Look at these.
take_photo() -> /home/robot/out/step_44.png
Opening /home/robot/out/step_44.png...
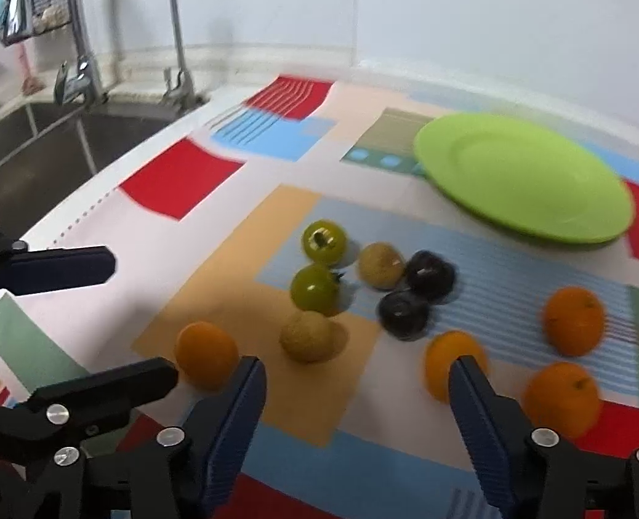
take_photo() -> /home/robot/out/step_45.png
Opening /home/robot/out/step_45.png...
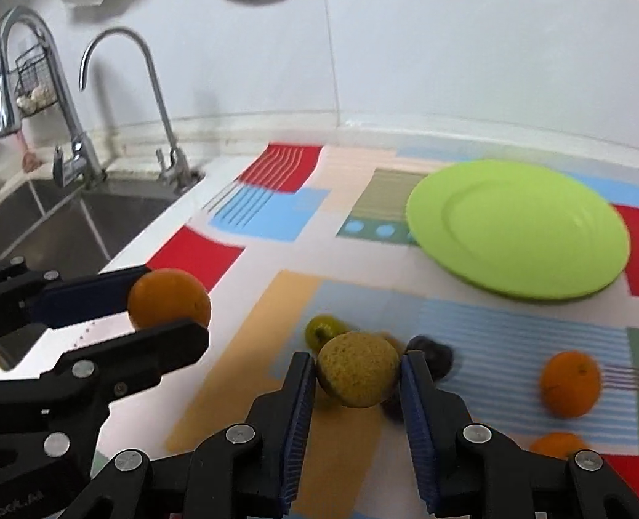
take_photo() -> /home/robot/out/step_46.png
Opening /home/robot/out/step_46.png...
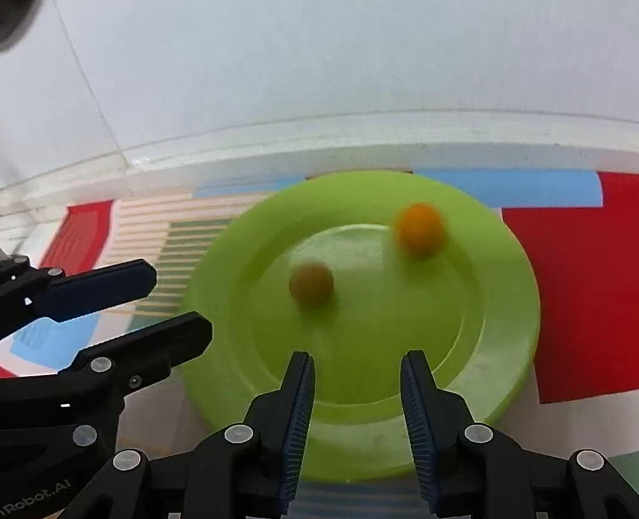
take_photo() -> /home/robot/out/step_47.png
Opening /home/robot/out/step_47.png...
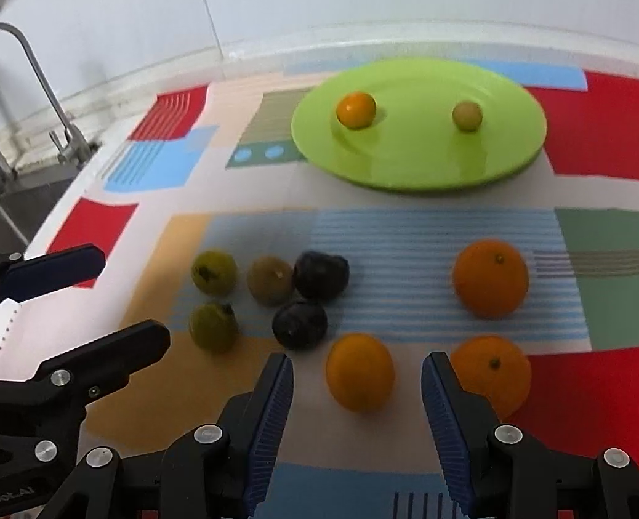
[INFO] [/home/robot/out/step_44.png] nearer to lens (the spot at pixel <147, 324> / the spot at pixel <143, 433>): The spot at pixel <143, 433>
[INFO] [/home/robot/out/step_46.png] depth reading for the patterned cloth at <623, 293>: 0.190 meters
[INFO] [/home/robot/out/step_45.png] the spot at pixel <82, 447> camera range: 0.067 meters
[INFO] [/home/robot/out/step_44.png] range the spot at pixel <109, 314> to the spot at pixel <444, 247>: 0.231 meters
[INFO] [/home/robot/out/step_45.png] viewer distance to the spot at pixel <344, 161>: 0.460 meters
